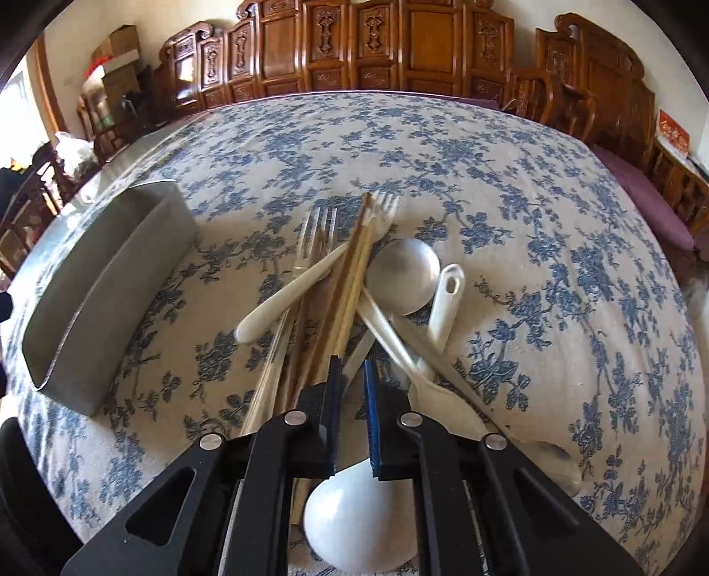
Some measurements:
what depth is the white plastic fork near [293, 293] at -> 151 mm
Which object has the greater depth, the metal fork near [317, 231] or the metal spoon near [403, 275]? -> the metal fork
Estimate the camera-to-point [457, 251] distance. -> 183 mm
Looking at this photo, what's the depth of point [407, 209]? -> 214 mm
